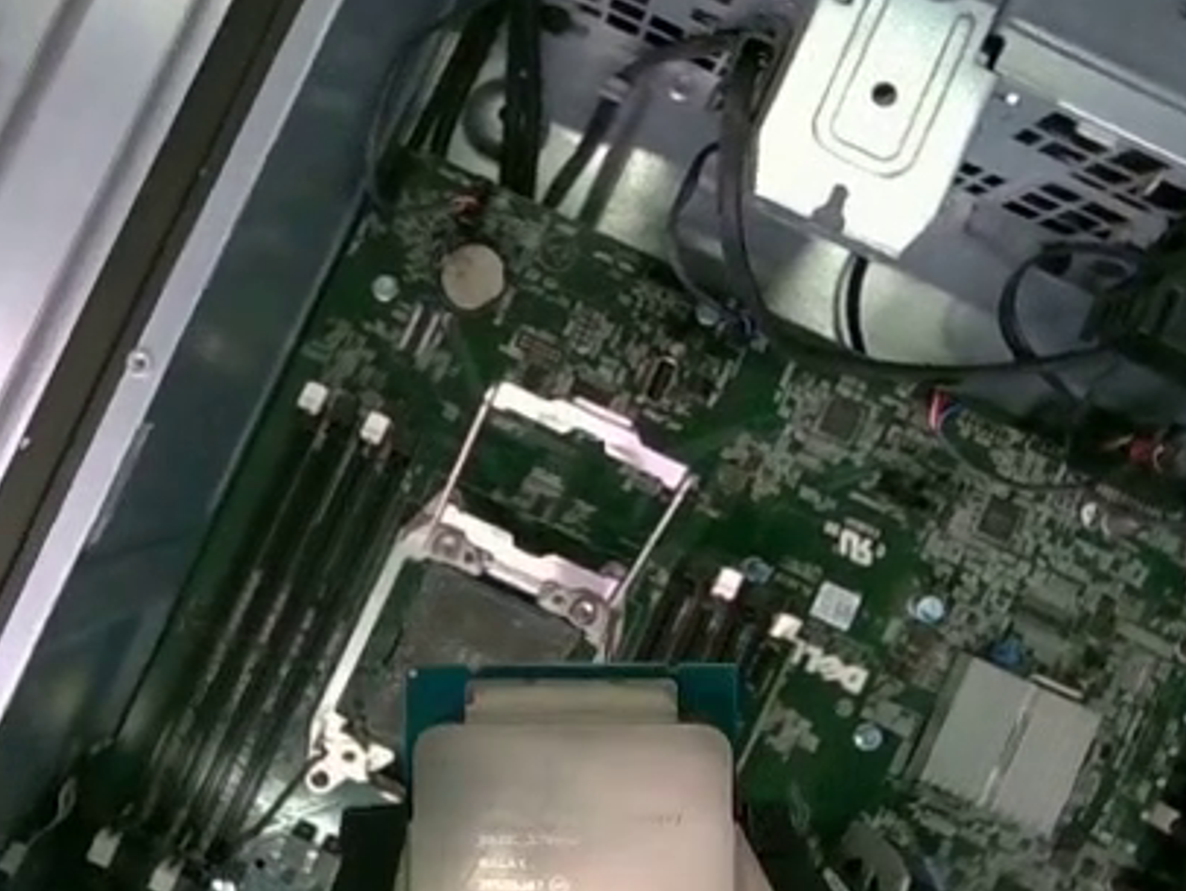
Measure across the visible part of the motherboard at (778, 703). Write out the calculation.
Real size ~ 30.3 cm
Edge pixels: (238, 479), (1139, 853)
Size in pixels = sqrt((1139 - 238)**2 + (853 - 479)**2) = 976 px
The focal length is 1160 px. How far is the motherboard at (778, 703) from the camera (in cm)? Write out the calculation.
Depth = focal length * real size / size in pixels = 1160 * 30.3 / 976 = 36.0 cm
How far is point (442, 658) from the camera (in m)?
0.355
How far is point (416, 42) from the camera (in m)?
0.325
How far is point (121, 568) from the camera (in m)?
0.287
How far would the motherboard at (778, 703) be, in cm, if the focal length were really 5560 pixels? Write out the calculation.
Depth = focal length * real size / size in pixels = 5560 * 30.3 / 976 = 172.6 cm
